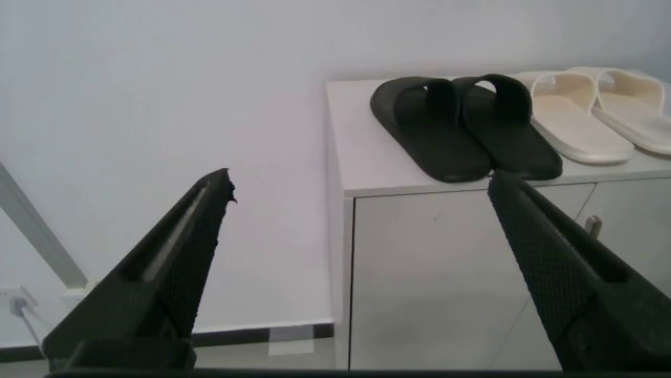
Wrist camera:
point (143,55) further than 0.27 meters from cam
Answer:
yes
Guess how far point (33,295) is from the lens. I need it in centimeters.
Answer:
82.2 centimeters
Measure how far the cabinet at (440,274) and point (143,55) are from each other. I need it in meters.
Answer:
0.551 meters
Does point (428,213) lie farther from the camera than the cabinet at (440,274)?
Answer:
no
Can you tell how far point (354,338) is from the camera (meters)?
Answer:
0.511 meters
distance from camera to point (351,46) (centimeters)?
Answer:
55.7 centimeters
